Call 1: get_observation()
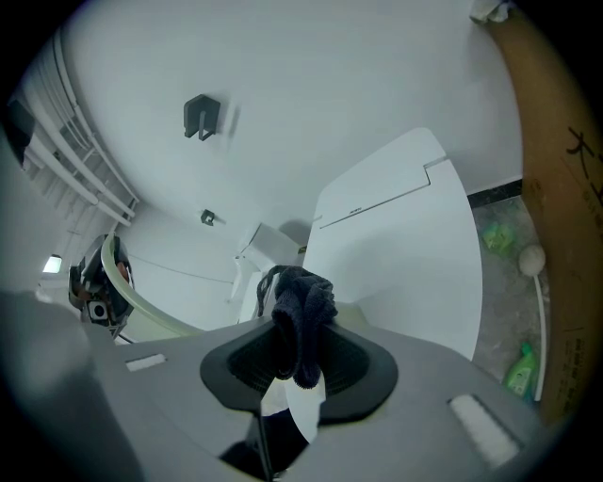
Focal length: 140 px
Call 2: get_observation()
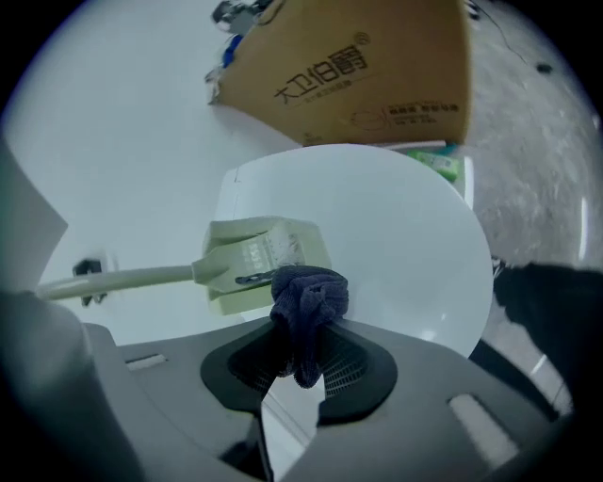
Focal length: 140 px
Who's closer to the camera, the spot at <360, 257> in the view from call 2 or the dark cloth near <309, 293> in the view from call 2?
The dark cloth near <309, 293> in the view from call 2.
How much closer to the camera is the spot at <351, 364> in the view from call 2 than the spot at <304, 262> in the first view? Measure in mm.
360 millimeters.
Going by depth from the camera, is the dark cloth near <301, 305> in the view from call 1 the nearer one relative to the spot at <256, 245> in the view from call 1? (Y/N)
Y.
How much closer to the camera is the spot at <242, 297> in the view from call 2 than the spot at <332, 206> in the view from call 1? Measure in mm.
293 millimeters.
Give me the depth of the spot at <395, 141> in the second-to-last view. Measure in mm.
~266 millimeters.
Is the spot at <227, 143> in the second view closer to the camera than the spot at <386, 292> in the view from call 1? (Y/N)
N.
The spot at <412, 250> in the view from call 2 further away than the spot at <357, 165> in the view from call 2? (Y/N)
N.
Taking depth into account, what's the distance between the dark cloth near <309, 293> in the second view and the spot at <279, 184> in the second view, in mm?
~192 millimeters.
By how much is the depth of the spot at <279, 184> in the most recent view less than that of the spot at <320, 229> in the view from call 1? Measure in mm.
195 millimeters.
